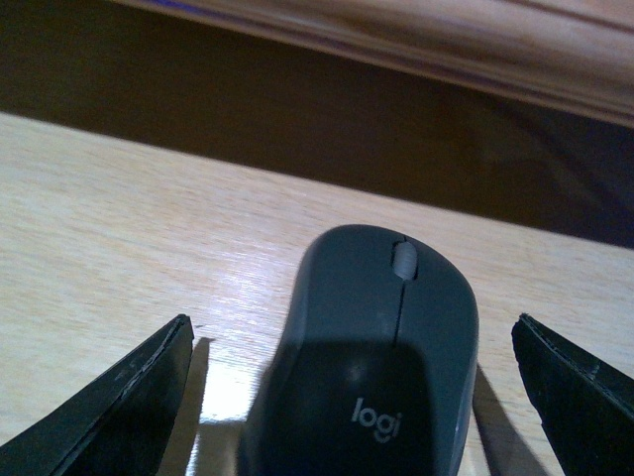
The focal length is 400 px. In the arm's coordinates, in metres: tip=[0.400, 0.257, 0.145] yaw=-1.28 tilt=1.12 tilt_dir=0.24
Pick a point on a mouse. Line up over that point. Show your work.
Mouse: at (376, 347)
Going straight down, the gripper lands at: (348, 331)
Offset right in the picture: about 0.006 m
Offset up in the picture: about -0.005 m
Picture right, in the arm's axes = (cos(yaw), sin(yaw)) = (cos(-1.28), sin(-1.28)) = (0.287, -0.958)
Picture up, in the arm's axes = (-sin(yaw), cos(yaw)) = (0.958, 0.287)
Move = offset right * picture right + offset up * picture up = 0.006 * (0.287, -0.958) + (-0.005) * (0.958, 0.287) = (-0.003, -0.007) m
New position = tip + move = (0.400, 0.257) + (-0.003, -0.007) = (0.397, 0.250) m
Length of the move = sqrt((-0.003)^2 + (-0.007)^2) = 0.008 m
Lined up before the move (within 0.02 m)? 0.008 < 0.02, so yes
